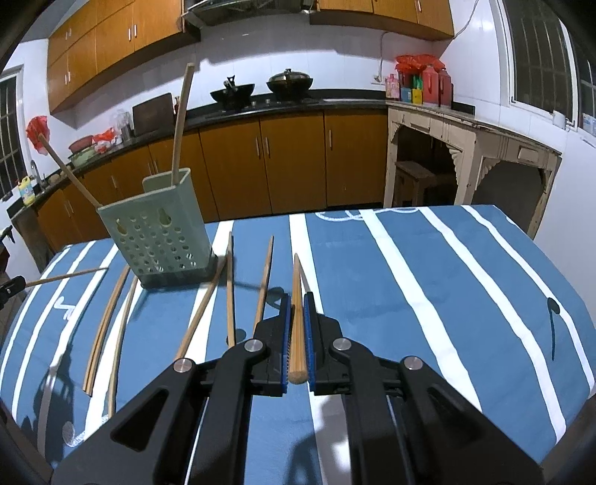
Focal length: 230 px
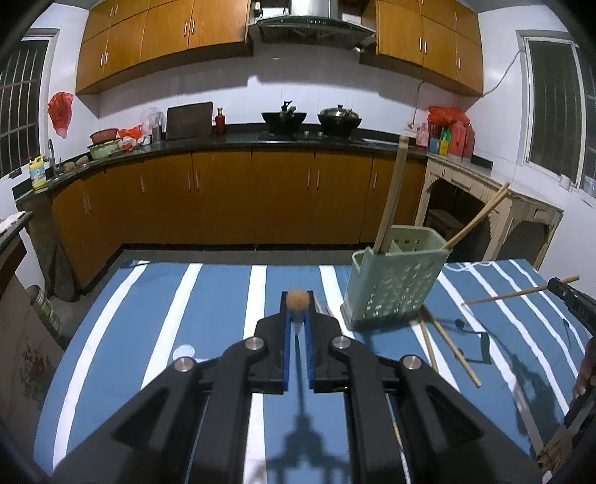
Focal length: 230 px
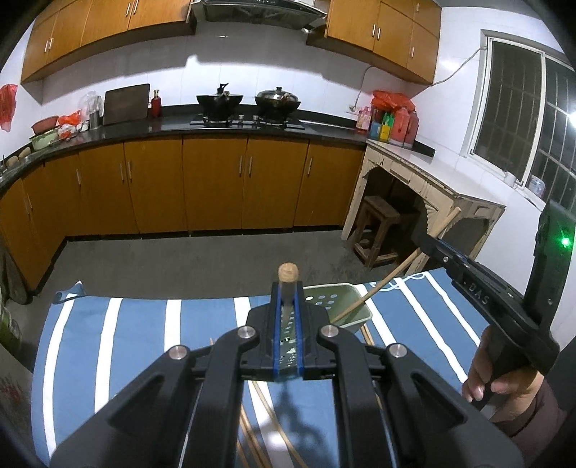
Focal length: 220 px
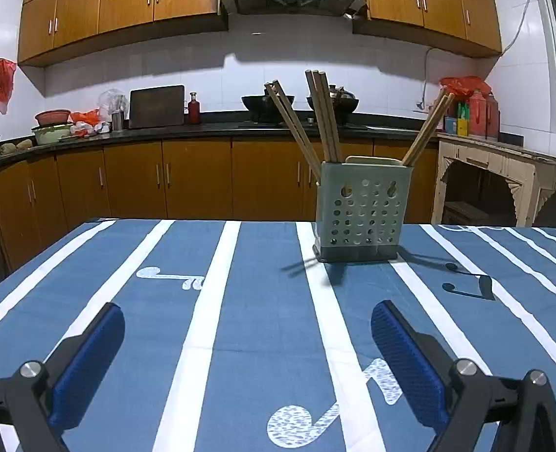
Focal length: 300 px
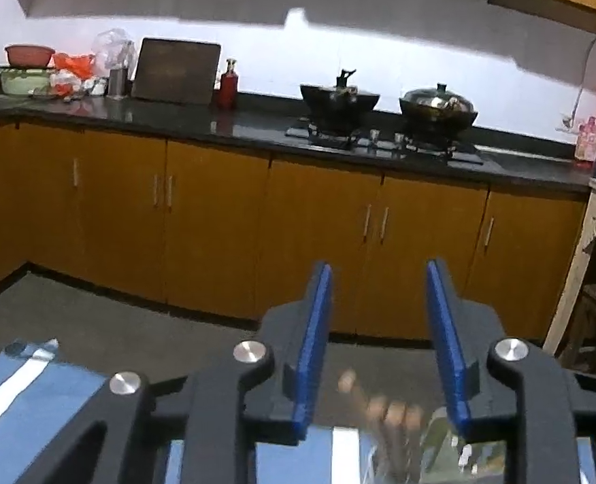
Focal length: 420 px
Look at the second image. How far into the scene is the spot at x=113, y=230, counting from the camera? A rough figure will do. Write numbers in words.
Four feet
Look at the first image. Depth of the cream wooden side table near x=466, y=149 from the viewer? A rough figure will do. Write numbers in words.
Two feet
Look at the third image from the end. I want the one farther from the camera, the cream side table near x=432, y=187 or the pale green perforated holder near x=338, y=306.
The cream side table
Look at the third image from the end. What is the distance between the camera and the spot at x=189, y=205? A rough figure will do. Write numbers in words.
Four feet
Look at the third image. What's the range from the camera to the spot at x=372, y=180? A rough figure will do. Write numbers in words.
Five feet
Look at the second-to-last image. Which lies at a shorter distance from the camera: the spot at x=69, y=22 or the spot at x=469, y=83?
The spot at x=69, y=22
